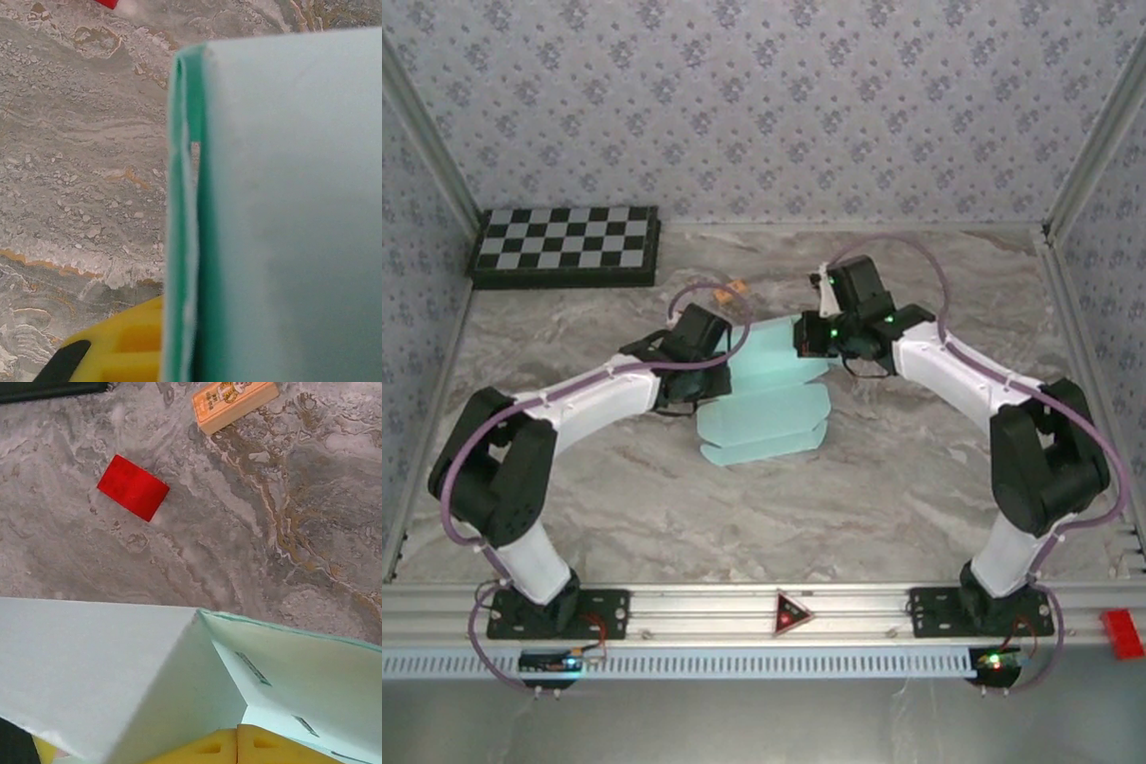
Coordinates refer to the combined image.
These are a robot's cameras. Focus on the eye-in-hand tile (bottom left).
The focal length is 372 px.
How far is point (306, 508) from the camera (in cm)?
23.4
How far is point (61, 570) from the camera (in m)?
0.329
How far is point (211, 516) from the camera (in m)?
0.266
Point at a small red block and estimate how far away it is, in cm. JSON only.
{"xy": [133, 487], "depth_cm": 28.1}
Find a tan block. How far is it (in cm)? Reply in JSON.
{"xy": [234, 400], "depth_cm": 25.6}
